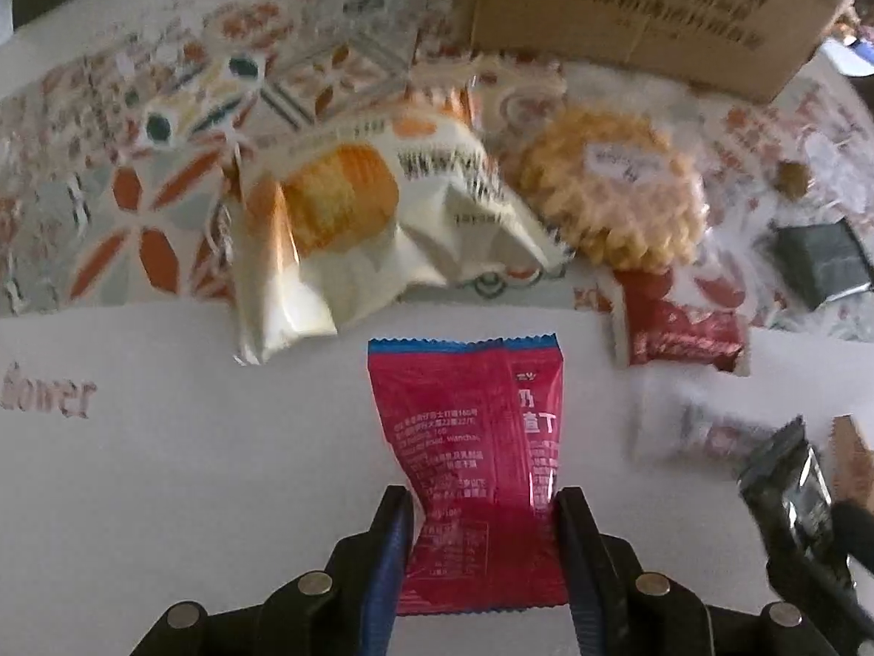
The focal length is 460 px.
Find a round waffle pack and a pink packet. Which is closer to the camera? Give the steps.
Round waffle pack: at (600, 174), depth ≈ 17.1 cm
Pink packet: at (469, 414), depth ≈ 11.8 cm
Compare the depths: 11.8 < 17.1
Answer: pink packet
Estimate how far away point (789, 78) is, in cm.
21.0
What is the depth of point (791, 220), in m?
0.22
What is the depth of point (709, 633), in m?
0.06
